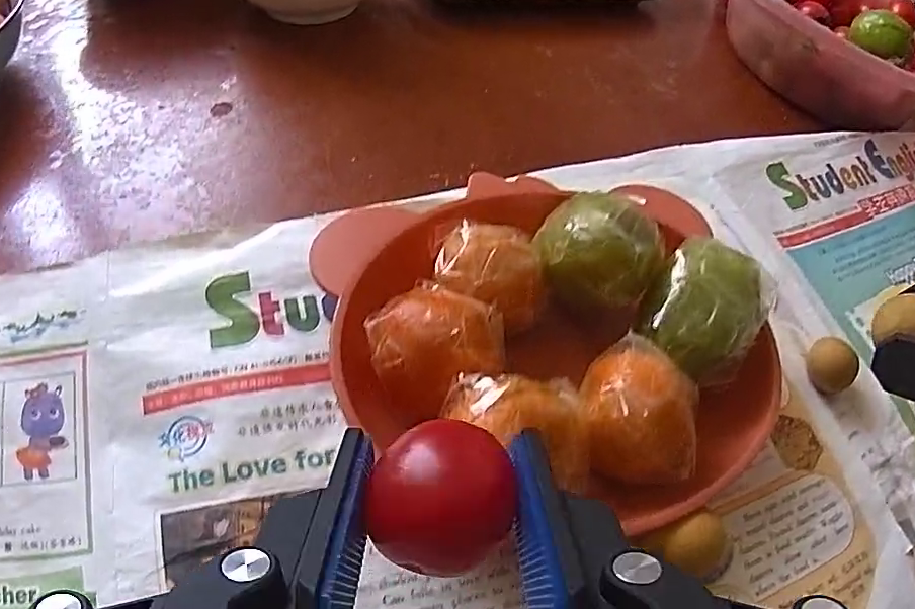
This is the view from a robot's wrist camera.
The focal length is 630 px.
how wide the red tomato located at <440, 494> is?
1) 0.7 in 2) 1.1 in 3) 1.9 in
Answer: 2)
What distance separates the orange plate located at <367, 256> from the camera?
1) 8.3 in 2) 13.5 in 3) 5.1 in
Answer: 1)
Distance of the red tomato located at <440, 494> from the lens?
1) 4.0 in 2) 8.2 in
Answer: 1)
